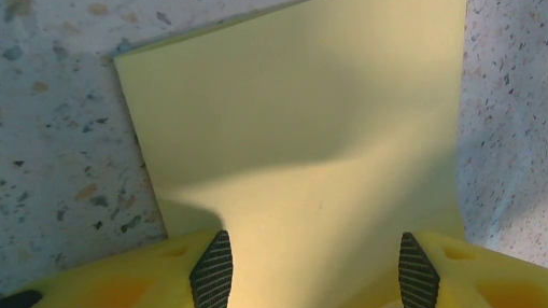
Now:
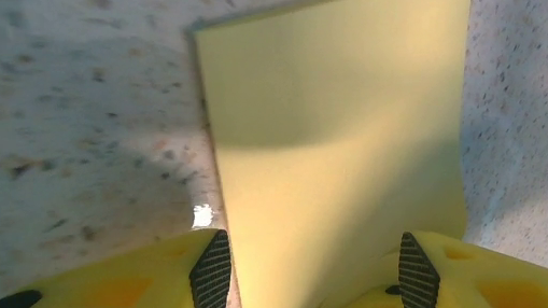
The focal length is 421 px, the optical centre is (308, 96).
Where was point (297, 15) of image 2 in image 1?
[253, 28]
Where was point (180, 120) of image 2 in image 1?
[111, 159]
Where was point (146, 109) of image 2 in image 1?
[65, 151]
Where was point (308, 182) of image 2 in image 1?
[281, 213]
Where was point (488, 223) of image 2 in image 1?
[494, 234]
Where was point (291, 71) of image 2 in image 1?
[250, 93]
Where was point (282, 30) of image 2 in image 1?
[235, 46]
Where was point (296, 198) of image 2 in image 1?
[268, 232]
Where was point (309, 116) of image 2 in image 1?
[277, 142]
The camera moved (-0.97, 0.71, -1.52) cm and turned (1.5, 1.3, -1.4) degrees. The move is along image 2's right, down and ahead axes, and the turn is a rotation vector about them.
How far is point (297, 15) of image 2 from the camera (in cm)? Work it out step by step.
In image 1: (253, 28)
Lens distortion: small
Corrected for the turn = (253, 28) rotated by (-1.5, -1.3, 1.4) degrees = (245, 38)
Shift in x = 245 − 297 = -52 px
Pixels from centre = 245 − 308 = -63 px
Depth = (focal length × move right − pixels from centre × move ahead) ÷ shift = (421 × (-0.97) − (-63) × (-1.52)) ÷ (-52) = (-408.37 − 95.76) ÷ (-52) = -504.13 ÷ (-52) = 9.7 cm
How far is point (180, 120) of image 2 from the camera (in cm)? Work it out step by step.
In image 1: (111, 159)
Lens distortion: small
Corrected for the turn = (111, 159) rotated by (-1.5, -1.3, 1.4) degrees = (97, 166)
Shift in x = 97 − 180 = -83 px
Pixels from centre = 97 − 308 = -211 px
Depth = (focal length × move right − pixels from centre × move ahead) ÷ shift = (421 × (-0.97) − (-211) × (-1.52)) ÷ (-83) = (-408.37 − 320.72) ÷ (-83) = -729.09 ÷ (-83) = 8.8 cm
